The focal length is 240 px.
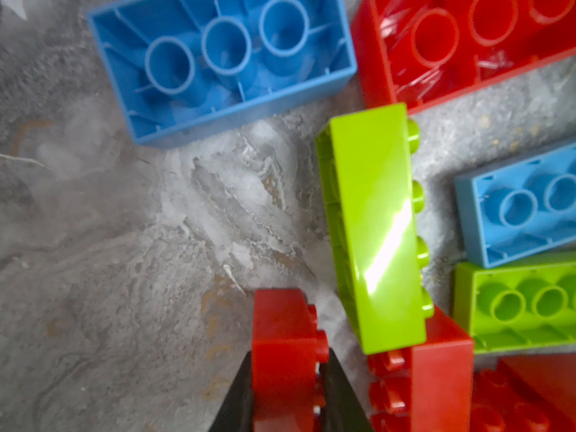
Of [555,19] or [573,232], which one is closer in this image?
[555,19]

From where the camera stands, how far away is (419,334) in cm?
7.2

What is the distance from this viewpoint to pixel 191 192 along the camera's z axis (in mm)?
94

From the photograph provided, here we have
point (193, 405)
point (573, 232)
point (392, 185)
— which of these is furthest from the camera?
point (193, 405)

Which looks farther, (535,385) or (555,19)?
(535,385)

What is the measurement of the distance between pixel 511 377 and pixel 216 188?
0.145 metres

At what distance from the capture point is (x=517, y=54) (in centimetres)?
8.5

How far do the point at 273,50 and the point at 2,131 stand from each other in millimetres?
103

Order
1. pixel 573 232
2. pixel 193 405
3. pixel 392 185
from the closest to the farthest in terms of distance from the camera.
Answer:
pixel 392 185, pixel 573 232, pixel 193 405

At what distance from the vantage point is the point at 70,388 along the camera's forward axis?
0.353 ft

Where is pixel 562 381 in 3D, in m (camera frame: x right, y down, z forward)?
(0.111, 0.062, 0.097)

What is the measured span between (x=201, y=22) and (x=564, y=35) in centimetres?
10.8

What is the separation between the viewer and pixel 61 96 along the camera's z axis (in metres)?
0.088

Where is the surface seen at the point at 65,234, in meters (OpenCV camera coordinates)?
(-0.087, 0.007, 0.096)

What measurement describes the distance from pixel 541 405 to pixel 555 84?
0.112m

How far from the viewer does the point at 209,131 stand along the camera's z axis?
80 mm

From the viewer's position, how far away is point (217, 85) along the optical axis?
8.3cm

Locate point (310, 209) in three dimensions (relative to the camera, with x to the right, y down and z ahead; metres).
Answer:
(0.009, -0.002, 0.097)

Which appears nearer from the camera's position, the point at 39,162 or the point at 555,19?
the point at 555,19

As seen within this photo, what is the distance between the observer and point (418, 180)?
0.095 meters

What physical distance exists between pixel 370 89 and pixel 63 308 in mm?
143

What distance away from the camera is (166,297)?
0.101m
